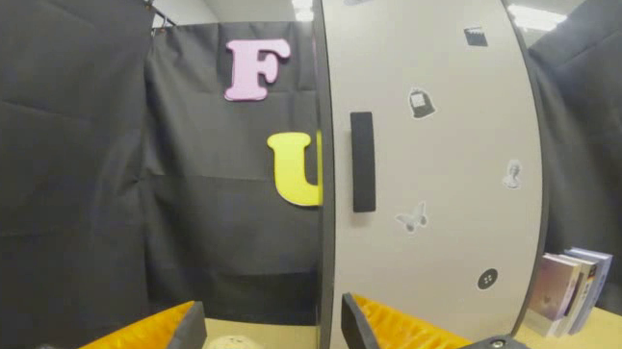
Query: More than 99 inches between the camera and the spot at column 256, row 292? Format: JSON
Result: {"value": false}
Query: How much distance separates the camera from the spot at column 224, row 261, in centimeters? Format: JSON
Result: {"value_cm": 108.5}
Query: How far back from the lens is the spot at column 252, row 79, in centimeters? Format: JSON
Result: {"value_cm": 126.3}
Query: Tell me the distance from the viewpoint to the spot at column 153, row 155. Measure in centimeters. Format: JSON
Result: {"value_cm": 108.6}
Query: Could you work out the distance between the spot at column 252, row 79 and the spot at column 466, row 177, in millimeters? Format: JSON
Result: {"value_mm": 1086}
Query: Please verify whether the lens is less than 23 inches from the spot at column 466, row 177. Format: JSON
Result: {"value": true}
